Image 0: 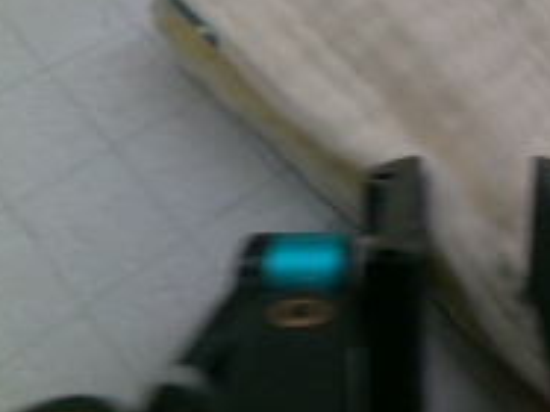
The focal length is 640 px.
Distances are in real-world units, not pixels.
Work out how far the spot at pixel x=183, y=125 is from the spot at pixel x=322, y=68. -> 3.2 cm.
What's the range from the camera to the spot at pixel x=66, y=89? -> 13.6 cm.
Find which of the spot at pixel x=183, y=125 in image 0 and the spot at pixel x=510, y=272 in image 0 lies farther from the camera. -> The spot at pixel x=183, y=125 in image 0.
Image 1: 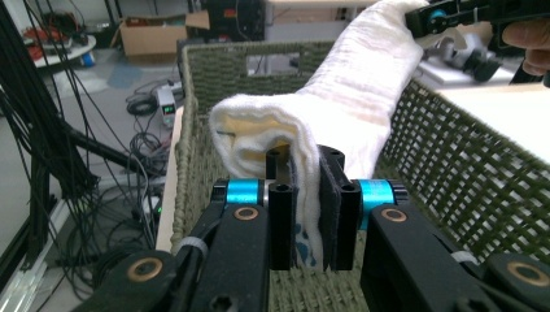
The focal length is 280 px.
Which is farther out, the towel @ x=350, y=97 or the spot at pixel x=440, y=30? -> The spot at pixel x=440, y=30.
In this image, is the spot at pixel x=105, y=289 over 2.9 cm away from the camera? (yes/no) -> Yes.
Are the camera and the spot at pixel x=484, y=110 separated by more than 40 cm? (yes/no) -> Yes.
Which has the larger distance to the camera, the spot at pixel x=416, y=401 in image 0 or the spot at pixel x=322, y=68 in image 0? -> The spot at pixel x=322, y=68 in image 0.
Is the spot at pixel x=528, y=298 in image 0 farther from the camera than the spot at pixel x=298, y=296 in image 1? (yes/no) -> No.
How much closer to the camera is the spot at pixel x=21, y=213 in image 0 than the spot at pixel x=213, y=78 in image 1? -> 29.2 cm.
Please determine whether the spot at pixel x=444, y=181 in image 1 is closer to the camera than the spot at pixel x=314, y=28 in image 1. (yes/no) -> Yes.
